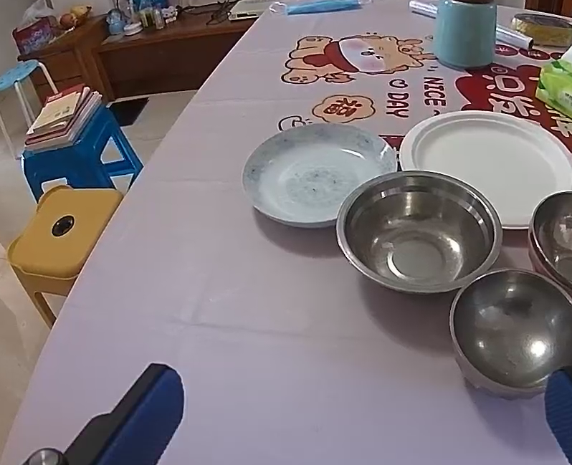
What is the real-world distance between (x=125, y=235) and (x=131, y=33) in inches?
83.82

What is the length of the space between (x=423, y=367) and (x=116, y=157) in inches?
66.74

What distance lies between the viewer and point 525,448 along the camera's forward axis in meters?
0.277

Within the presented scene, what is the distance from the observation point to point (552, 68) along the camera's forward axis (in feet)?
1.812

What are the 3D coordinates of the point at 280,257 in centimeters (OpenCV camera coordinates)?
(-0.6, 2.6, 45.3)

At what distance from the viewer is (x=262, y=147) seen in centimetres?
54.0

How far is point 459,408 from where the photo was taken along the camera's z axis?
31.3 cm

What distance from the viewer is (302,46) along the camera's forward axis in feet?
2.657

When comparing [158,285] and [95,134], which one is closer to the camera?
[158,285]

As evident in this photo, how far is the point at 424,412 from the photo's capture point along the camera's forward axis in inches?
12.48

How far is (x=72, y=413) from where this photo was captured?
36.2cm

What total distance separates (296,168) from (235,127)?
6.11 inches

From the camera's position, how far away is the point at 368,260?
41.2 centimetres

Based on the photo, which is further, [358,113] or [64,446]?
[358,113]

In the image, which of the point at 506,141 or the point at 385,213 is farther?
the point at 506,141

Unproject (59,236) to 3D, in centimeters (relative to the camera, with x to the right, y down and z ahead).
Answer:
(-56.9, 0.6, 99.7)

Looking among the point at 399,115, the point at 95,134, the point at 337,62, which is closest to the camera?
the point at 399,115

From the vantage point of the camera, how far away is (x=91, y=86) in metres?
2.248

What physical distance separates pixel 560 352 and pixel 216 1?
2.511 m

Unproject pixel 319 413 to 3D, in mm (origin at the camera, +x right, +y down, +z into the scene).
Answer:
(23, 145, 333)

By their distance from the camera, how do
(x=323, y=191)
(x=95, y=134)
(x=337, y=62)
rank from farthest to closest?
(x=95, y=134)
(x=337, y=62)
(x=323, y=191)

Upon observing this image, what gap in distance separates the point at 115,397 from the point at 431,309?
1.001 feet

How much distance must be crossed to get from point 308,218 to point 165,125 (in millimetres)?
1860
